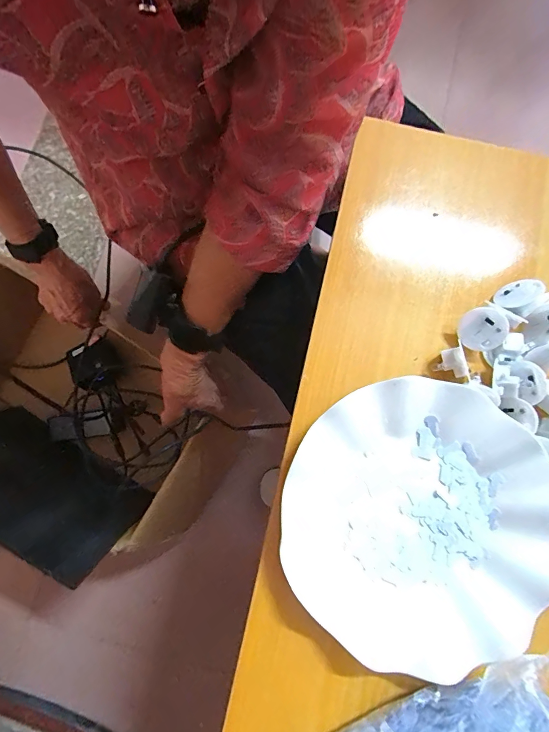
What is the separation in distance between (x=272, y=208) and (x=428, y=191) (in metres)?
0.139

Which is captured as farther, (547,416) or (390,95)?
(390,95)

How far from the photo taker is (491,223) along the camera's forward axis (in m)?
0.316

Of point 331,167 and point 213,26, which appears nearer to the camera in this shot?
point 213,26

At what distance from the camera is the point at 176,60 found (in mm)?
252

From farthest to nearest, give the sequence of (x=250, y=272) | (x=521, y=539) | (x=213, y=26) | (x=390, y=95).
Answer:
1. (x=390, y=95)
2. (x=250, y=272)
3. (x=521, y=539)
4. (x=213, y=26)

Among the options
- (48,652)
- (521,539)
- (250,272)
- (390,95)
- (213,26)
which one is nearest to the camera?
(213,26)

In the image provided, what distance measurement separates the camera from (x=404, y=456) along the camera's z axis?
10.75 inches

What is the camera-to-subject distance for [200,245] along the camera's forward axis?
1.140 feet

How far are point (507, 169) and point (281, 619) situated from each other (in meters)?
0.401

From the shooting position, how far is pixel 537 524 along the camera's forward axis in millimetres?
257

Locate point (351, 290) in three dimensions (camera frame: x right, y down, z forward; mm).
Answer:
(62, -61, 300)

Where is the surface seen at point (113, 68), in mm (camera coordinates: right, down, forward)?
(-108, -199, 244)

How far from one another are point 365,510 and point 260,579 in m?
0.087

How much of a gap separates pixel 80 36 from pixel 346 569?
383mm

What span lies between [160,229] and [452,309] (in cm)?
27.9

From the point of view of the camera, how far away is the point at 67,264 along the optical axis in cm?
50.2

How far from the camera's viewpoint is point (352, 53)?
0.213 metres

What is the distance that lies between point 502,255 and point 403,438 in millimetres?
177

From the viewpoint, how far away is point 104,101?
0.258 m

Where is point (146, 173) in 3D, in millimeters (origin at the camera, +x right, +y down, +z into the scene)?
(-114, -171, 327)

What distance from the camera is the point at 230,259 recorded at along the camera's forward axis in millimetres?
330

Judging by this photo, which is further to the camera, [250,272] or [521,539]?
[250,272]
